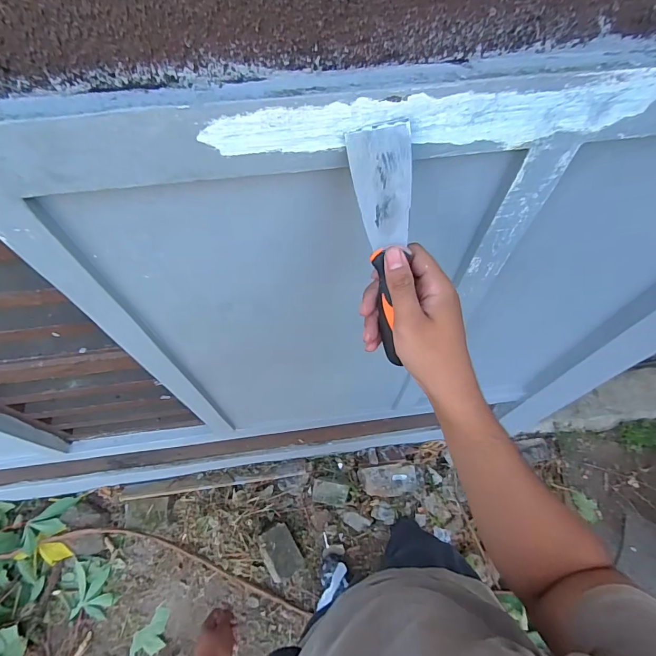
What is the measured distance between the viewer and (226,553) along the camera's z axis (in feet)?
4.42

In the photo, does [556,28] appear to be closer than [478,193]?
Yes

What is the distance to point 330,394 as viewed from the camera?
39.65 inches

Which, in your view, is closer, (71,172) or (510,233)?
(71,172)

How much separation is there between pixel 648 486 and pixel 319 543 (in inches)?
54.03

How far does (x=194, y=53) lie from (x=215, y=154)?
0.216 ft

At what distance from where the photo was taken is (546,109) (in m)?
0.31

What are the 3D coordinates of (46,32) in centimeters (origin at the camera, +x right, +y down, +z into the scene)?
(-17.6, -18.4, 24.1)

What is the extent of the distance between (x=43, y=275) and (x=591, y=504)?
1.88m

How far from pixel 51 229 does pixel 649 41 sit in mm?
517

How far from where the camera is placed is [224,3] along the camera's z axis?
238 millimetres

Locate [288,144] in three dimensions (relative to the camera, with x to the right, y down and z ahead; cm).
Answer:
(-3.2, -14.5, 30.5)

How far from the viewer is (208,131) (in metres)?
0.29

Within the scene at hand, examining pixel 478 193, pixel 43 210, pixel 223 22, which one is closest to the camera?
pixel 223 22

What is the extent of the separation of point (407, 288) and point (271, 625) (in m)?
1.47

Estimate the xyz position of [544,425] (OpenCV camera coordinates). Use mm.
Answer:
(885, 398, 1574)

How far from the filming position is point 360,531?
142.8 centimetres

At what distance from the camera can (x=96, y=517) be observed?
4.636 feet

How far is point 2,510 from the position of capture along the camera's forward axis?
139.6 centimetres

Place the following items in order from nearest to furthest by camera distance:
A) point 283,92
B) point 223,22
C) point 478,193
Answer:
1. point 223,22
2. point 283,92
3. point 478,193

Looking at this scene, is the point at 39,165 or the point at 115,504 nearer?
the point at 39,165

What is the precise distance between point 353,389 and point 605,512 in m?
1.30

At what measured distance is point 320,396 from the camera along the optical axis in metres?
1.01
